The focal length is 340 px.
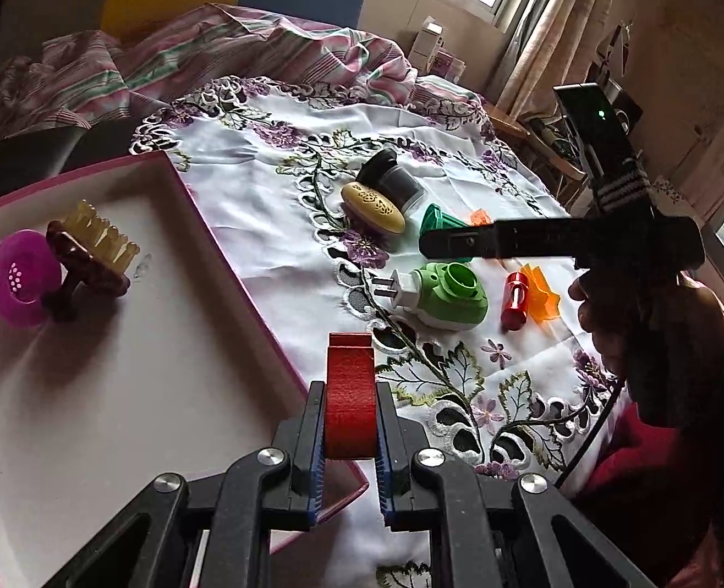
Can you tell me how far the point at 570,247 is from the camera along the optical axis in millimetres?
139

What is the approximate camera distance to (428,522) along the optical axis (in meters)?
0.06

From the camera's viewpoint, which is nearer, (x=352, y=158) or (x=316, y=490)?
(x=316, y=490)

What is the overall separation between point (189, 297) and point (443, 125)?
59.2cm

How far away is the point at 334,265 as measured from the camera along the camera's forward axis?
0.26m

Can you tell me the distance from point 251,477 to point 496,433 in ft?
0.63

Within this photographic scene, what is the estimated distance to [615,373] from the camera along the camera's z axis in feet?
0.55

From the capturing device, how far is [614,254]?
130 millimetres

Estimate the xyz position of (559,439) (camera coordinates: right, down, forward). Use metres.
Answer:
(0.162, 0.116, 0.223)

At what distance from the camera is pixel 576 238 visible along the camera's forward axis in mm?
137

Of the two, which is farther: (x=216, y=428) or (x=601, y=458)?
(x=601, y=458)

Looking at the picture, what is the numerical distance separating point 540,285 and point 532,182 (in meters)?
0.45

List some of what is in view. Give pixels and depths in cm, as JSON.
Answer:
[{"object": "pink-rimmed tray", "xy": [157, 358], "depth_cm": 15.8}, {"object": "red curved block", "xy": [349, 397], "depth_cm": 10.1}]

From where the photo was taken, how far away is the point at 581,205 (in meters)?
1.84

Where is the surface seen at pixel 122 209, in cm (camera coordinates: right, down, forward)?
(-19.2, -7.0, 21.7)

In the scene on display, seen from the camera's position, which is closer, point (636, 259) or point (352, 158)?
point (636, 259)

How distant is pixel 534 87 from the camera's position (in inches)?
49.41

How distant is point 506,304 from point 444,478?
24.8 cm
